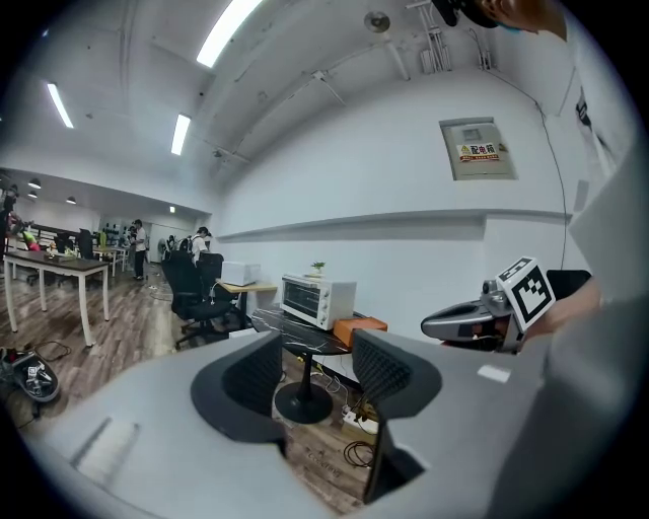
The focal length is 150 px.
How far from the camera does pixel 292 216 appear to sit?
167.4 cm

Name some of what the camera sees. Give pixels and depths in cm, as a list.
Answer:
- toaster oven (315, 300): 80.6 cm

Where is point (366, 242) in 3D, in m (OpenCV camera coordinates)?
(0.387, -0.119, 1.250)

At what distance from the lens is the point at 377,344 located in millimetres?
70

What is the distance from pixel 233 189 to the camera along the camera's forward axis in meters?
3.319

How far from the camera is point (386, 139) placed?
1.056 metres

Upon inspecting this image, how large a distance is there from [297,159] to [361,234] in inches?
53.69

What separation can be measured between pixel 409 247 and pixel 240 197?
3.180 metres

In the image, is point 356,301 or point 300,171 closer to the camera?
point 356,301

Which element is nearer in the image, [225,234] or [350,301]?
[350,301]

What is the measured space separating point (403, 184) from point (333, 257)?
0.855 metres

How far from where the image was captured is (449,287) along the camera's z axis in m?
0.826

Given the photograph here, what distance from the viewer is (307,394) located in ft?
2.972

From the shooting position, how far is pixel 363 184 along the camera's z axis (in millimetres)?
1158

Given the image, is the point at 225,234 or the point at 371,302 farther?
the point at 225,234

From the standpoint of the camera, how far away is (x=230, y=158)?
2804 mm

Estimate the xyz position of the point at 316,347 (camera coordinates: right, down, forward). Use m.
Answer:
(-0.015, 0.385, 0.597)

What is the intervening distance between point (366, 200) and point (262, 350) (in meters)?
1.233
